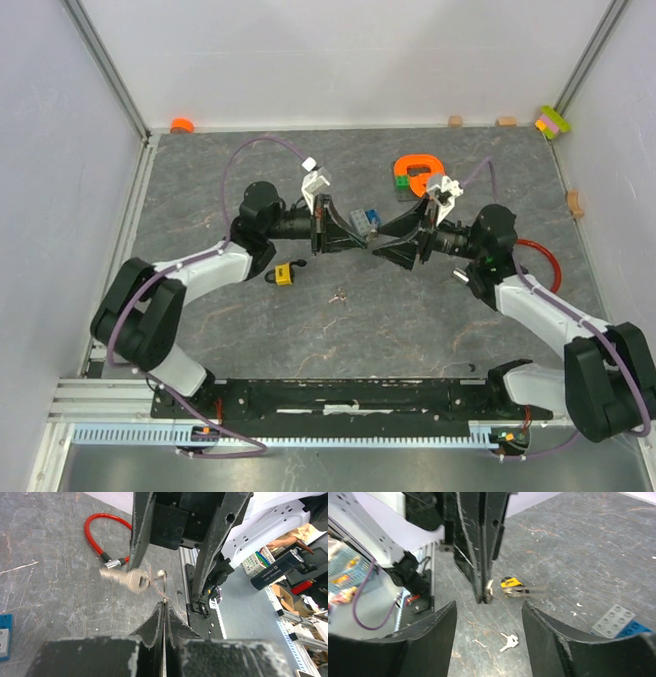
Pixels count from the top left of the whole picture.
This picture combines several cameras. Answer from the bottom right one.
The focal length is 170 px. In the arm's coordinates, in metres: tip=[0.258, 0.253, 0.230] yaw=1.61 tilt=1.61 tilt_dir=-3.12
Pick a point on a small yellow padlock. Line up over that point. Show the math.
Small yellow padlock: at (510, 582)
Going straight down, the gripper lands at: (525, 669)
Gap right in the image ≈ -0.007 m
Gap up in the image ≈ 0.201 m
Image right, in the arm's axes = (cos(yaw), sin(yaw)) = (cos(1.61), sin(1.61)) = (-0.039, 0.999)
Image up, in the arm's axes = (-sin(yaw), cos(yaw)) = (-0.999, -0.039)
Move = gap right × image right + gap up × image up = -0.007 × (-0.039, 0.999) + 0.201 × (-0.999, -0.039) = (-0.201, -0.015) m
New position = tip + move = (0.258, 0.253) + (-0.201, -0.015) = (0.057, 0.238) m
Distance to move = √((-0.201)² + (-0.015)²) = 0.202 m
Already lined up (within 0.02 m)? 0.202 ≥ 0.02, so no
